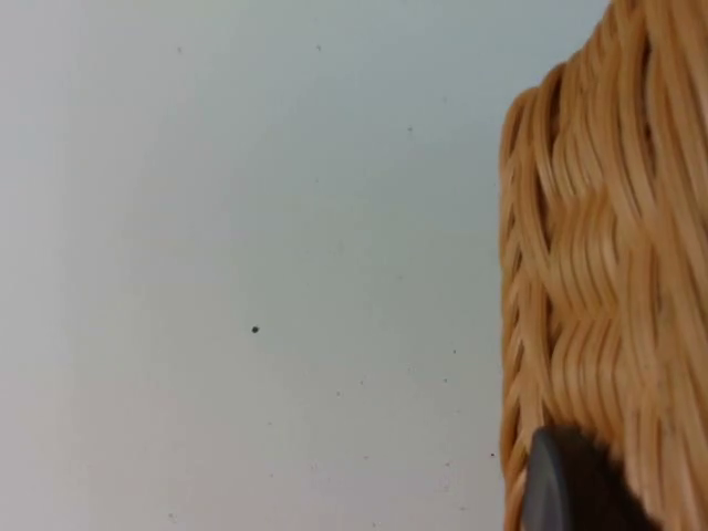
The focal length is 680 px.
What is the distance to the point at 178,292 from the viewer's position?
0.827 ft

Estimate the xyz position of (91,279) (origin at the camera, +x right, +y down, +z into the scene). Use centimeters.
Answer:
(-9.6, 0.1, 24.5)

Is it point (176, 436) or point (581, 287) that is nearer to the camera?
point (581, 287)

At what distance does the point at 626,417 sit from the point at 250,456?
17.3 centimetres

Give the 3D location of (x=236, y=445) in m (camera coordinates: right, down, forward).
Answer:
(-0.044, 0.060, 0.244)

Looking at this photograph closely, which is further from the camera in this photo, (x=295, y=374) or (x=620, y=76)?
(x=295, y=374)

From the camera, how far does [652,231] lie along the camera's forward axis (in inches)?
3.78

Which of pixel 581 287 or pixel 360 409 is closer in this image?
pixel 581 287

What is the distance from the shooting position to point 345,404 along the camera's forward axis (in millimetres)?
257

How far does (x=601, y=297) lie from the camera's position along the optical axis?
10.9 centimetres

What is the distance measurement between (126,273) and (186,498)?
3.25 inches

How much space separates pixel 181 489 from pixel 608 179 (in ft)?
0.61

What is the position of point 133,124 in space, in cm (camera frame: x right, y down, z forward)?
(-8.6, -5.8, 26.1)

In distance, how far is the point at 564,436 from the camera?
109 millimetres

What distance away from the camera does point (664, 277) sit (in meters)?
0.09

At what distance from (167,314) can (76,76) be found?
9.7 cm

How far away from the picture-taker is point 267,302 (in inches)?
10.19

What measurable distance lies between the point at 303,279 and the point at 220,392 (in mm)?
52

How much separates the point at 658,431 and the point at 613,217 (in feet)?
0.11

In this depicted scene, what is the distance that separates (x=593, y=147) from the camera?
0.373 feet

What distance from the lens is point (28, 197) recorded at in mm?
245
